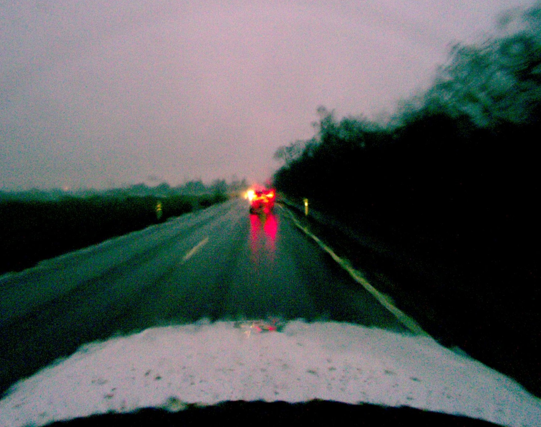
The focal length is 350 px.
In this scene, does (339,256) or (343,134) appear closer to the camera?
(339,256)

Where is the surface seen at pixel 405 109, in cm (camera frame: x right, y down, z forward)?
(774, -593, 2007)

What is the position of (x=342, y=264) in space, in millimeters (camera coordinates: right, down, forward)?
(1463, 1015, 7327)

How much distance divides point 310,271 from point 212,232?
17.8 ft

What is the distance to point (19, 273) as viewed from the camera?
7.33 m

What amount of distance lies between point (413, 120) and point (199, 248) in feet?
46.0

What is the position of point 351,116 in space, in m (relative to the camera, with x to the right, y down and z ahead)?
(7.58, -9.00, 32.63)

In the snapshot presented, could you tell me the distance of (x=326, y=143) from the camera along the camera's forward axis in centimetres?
3110

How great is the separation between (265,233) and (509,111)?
15.8 metres

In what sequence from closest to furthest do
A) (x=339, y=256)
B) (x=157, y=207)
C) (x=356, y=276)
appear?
1. (x=356, y=276)
2. (x=339, y=256)
3. (x=157, y=207)

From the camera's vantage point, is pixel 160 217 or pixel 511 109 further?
pixel 160 217

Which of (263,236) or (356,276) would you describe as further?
(263,236)

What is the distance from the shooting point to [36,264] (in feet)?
27.2

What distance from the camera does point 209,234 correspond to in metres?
11.6

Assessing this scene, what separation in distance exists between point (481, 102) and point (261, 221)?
14743mm

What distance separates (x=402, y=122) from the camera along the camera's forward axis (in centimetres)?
1750

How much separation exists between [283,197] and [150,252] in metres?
15.7

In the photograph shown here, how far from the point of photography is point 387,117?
20431 millimetres

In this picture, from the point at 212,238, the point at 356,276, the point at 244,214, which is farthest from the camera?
the point at 244,214

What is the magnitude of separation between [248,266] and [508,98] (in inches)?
360

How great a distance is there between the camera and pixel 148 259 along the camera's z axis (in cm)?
806

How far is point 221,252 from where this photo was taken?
8596 millimetres

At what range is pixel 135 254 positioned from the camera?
28.9 feet
